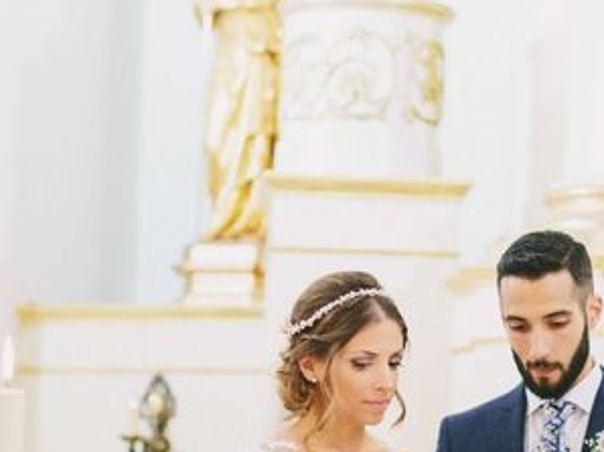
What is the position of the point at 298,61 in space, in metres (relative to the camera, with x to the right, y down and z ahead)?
(-0.01, -0.51, 8.53)

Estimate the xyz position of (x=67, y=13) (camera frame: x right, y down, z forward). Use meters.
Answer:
(-0.81, -0.74, 9.49)

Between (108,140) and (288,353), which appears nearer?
(288,353)

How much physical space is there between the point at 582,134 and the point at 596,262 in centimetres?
80

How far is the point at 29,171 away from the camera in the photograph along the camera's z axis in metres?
9.21

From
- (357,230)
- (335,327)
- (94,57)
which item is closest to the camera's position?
(335,327)

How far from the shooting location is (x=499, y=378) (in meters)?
7.78

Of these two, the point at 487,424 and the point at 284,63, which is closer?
the point at 487,424

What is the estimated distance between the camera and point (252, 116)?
9.15 metres

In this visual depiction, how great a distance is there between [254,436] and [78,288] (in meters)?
1.35

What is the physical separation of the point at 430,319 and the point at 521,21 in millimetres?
1379

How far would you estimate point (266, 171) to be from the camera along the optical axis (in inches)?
351

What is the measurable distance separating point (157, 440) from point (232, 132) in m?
1.21

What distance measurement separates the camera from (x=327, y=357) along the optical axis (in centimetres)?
440

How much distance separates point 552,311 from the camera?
4.47 metres

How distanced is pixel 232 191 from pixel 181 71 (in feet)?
3.17

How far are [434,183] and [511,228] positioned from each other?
36.2 inches

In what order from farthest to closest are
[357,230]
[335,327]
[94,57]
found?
[94,57]
[357,230]
[335,327]

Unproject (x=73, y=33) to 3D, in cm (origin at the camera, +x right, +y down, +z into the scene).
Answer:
(-80, -67, 955)

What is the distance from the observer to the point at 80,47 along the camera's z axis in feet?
31.5

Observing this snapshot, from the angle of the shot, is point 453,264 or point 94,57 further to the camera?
point 94,57

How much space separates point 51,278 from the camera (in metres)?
9.34

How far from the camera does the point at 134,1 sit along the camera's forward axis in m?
10.00
